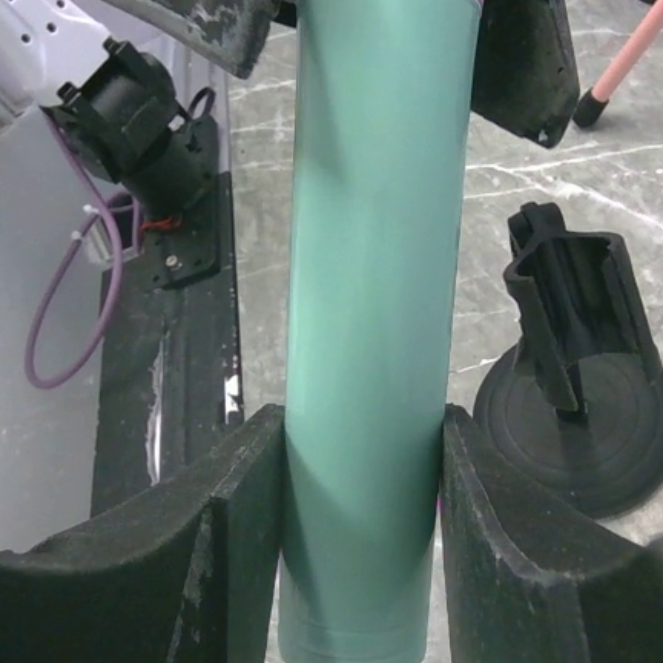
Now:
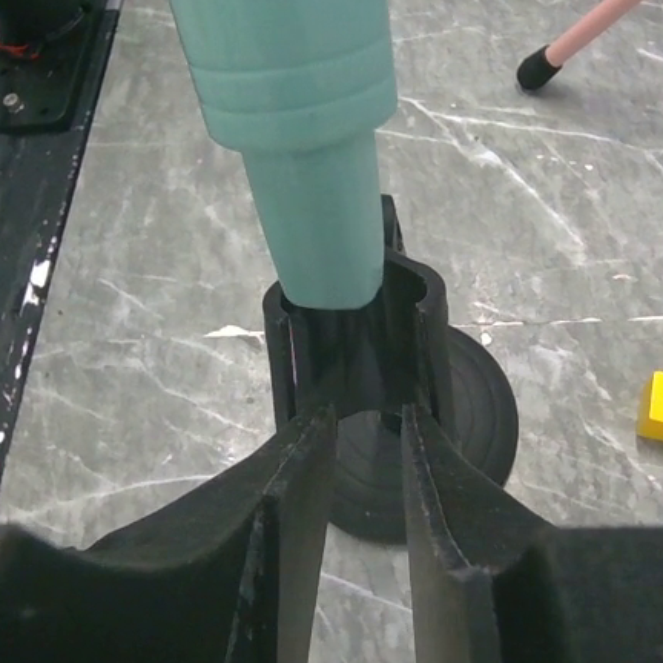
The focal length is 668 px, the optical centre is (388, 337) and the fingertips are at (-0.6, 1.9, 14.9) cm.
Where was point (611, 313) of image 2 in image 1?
out of view
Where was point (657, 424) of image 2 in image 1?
out of view
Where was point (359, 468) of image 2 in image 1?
[551, 459]
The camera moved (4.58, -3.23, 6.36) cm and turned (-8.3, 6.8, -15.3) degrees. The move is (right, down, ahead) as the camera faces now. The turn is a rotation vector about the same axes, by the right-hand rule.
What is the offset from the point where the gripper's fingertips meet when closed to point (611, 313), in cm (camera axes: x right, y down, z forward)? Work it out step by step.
In image 1: out of view, so can't triangulate
Depth ≈ 35.2 cm
Right of the camera = (x - centre x) * depth / focal length = (611 - 388) * 35.2 / 668 = 11.8 cm
Down from the camera = (y - centre y) * depth / focal length = (313 - 337) * 35.2 / 668 = -1.3 cm
From the fingertips = (right, down, depth) - fingertips = (11.8, -1.3, 35.2) - (-0.6, 1.9, 14.9) = (12.4, -3.2, 20.3) cm
Would closing now pinch that exact spot? no
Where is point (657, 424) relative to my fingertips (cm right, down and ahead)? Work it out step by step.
In image 1: out of view, so can't triangulate
Depth ≈ 30.5 cm
Right of the camera = (x - centre x) * depth / focal length = (657 - 388) * 30.5 / 668 = 12.3 cm
Down from the camera = (y - centre y) * depth / focal length = (424 - 337) * 30.5 / 668 = 4.0 cm
From the fingertips = (right, down, depth) - fingertips = (12.3, 4.0, 30.5) - (-0.6, 1.9, 14.9) = (12.9, 2.1, 15.6) cm
Would closing now pinch that exact spot? no
